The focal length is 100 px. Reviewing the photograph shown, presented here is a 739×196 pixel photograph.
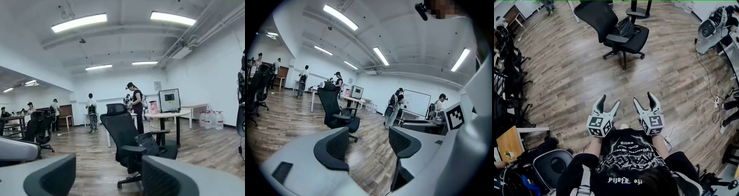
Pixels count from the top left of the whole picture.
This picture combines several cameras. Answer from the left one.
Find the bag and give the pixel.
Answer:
[150,143]

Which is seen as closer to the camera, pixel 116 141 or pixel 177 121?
pixel 116 141

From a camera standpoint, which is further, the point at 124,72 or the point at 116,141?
the point at 124,72

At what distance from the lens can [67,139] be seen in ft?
9.294

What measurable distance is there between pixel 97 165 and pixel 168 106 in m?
1.854

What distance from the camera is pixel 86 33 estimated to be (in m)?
2.852

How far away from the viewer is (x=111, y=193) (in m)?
0.801

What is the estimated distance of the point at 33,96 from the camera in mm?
4864

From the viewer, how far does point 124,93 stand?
18.504 feet

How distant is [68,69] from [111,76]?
8.388 ft

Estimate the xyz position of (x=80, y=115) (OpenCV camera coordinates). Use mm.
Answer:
(-2510, 1034, 5309)

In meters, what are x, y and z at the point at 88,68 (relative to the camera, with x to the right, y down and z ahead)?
(-1.552, -1.397, 4.177)

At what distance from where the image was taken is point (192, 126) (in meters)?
3.013

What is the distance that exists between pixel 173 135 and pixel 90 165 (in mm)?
2374

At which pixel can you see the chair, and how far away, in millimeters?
[122,130], 1183 millimeters

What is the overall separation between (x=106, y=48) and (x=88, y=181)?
14.784ft

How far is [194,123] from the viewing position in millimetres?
3443

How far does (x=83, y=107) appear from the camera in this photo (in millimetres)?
5374

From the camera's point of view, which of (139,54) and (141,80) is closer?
(139,54)
